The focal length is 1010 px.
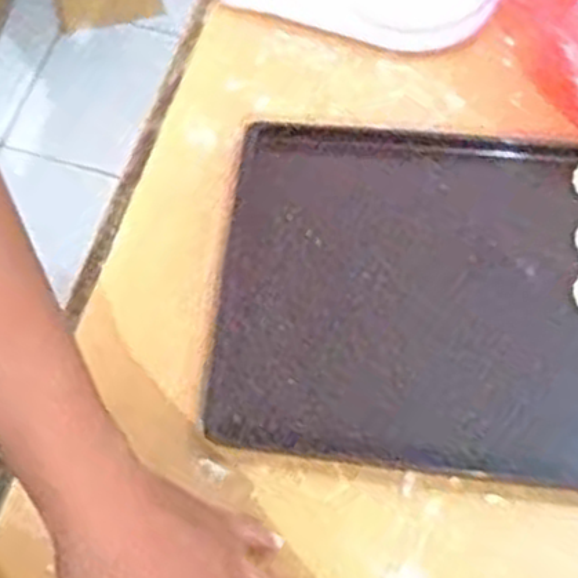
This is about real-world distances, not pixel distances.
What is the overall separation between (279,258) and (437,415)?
150 millimetres

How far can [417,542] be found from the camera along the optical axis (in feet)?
1.986

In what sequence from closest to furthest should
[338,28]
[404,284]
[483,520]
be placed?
1. [483,520]
2. [404,284]
3. [338,28]

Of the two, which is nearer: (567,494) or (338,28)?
(567,494)

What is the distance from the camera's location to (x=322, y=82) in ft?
2.445

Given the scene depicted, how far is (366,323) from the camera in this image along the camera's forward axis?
67.5cm

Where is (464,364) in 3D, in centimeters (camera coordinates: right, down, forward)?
(11.1, 4.8, 65.8)

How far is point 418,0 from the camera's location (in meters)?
0.763

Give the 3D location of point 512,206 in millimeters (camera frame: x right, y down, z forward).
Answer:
(152, -57, 707)

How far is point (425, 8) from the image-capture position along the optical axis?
763 mm

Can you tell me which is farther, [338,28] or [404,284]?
[338,28]

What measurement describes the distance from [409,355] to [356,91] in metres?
0.206

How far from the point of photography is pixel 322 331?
0.672 m

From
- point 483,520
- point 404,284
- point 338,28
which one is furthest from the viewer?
point 338,28

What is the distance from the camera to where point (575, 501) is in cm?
61.6

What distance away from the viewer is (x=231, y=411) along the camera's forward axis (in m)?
0.638

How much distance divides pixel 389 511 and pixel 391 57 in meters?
0.336

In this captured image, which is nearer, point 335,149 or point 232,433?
point 232,433

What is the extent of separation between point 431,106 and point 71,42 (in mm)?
1101

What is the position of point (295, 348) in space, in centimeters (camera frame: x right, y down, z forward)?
(0.4, 3.9, 66.6)

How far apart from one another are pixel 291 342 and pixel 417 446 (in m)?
0.104

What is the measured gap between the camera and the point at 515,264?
68.8 centimetres

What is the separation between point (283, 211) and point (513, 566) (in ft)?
0.900
